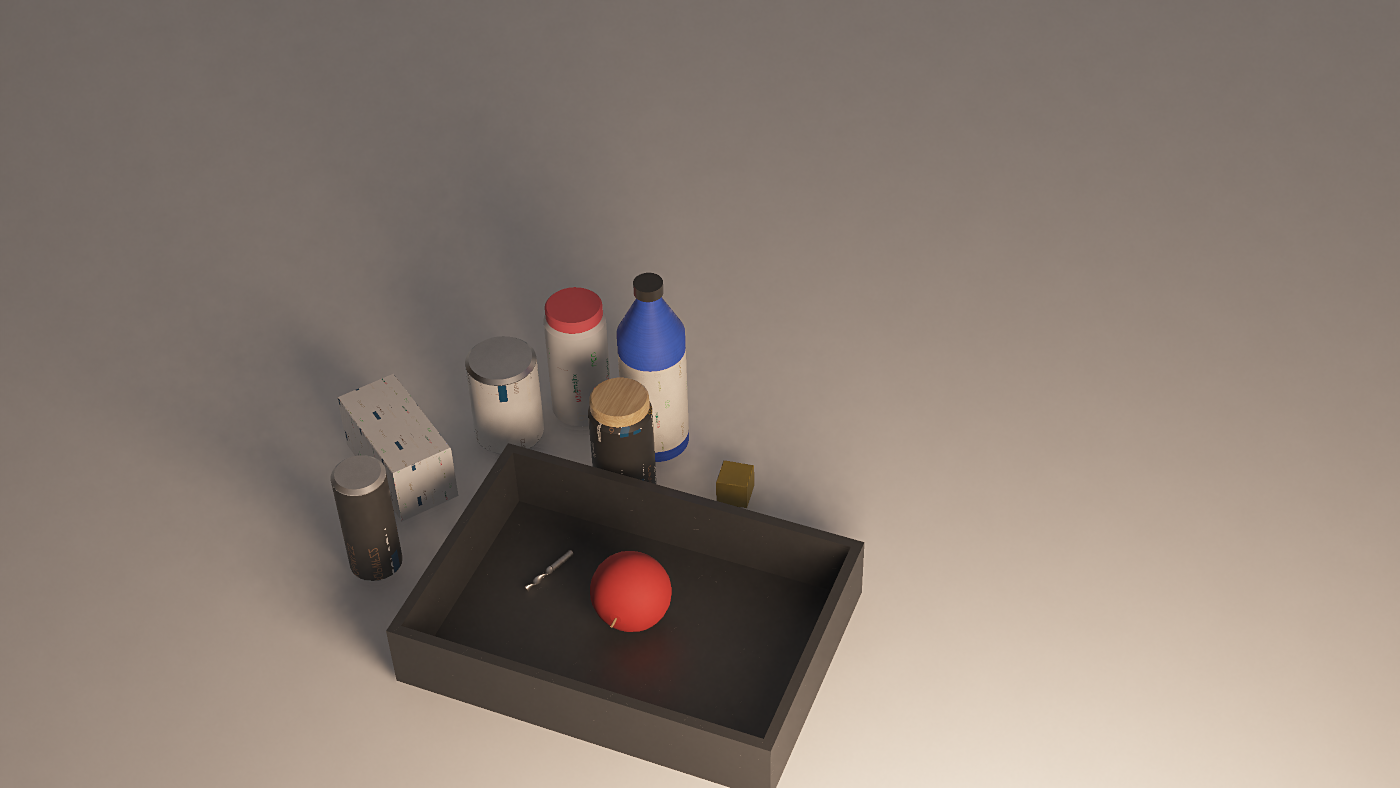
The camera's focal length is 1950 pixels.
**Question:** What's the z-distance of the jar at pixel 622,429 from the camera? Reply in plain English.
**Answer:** The estimated depth of the jar at pixel 622,429 from the camera is 1.93 meters.

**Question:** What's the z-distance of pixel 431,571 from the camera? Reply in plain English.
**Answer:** The estimated depth of pixel 431,571 from the camera is 1.86 meters.

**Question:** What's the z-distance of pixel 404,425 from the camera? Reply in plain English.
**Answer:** The estimated depth of pixel 404,425 from the camera is 2.01 meters.

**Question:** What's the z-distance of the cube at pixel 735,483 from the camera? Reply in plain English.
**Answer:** The estimated depth of the cube at pixel 735,483 from the camera is 1.99 meters.

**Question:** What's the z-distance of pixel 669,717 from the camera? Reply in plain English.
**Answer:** The estimated depth of pixel 669,717 from the camera is 1.73 meters.

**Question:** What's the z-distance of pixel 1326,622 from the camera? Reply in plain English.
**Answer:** The estimated depth of pixel 1326,622 from the camera is 1.89 meters.

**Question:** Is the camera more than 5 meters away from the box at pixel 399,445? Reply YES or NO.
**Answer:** NO

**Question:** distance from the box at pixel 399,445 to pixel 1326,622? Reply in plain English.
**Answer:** Measured in 3D, the distance from the box at pixel 399,445 to pixel 1326,622 is 0.93 meters.

